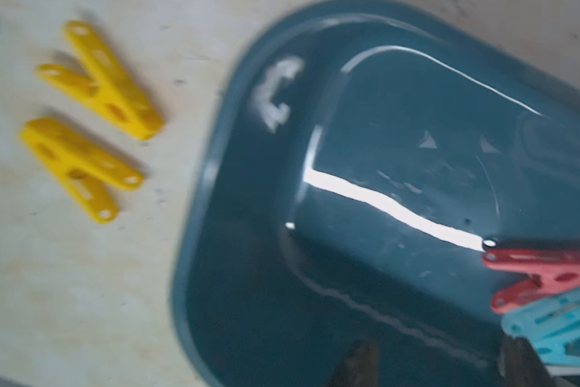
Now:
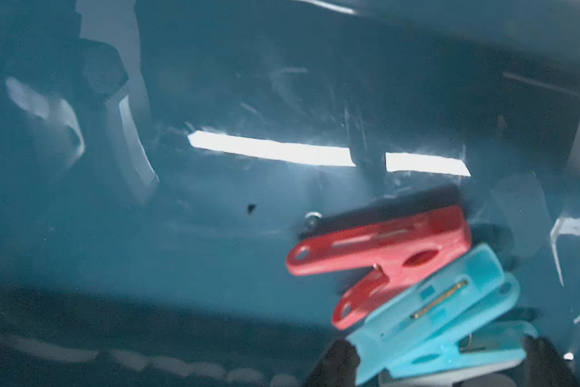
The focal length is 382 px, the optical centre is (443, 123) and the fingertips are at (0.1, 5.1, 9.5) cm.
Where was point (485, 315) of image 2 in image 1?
out of view
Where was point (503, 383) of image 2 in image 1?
out of view
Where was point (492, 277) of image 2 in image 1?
out of view
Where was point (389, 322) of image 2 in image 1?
[533, 315]
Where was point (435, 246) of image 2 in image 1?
[577, 272]
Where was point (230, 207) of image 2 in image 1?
[456, 218]
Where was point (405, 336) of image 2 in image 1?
[537, 328]
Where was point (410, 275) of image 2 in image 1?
[556, 287]
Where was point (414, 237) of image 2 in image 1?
[564, 263]
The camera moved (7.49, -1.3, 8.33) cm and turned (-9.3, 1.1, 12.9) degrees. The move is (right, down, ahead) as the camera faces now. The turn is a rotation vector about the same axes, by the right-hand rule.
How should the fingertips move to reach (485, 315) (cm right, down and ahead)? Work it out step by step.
Match in image 1: out of view, so can't triangulate
Depth by eye ≈ 12.6 cm
Right of the camera ≈ 1.4 cm
Down from the camera ≈ 5.9 cm
From the fingertips = (right, down, depth) - fingertips = (1.4, 5.9, 12.6) - (0.1, 5.1, 9.5) = (1.3, 0.8, 3.1) cm
Between the fingers? no
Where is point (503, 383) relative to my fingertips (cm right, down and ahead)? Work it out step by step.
Match in image 1: out of view, so can't triangulate
Depth by eye ≈ 15.2 cm
Right of the camera ≈ 2.4 cm
Down from the camera ≈ 9.6 cm
From the fingertips = (right, down, depth) - fingertips = (2.4, 9.6, 15.2) - (0.1, 5.1, 9.5) = (2.3, 4.5, 5.7) cm
Between the fingers? no
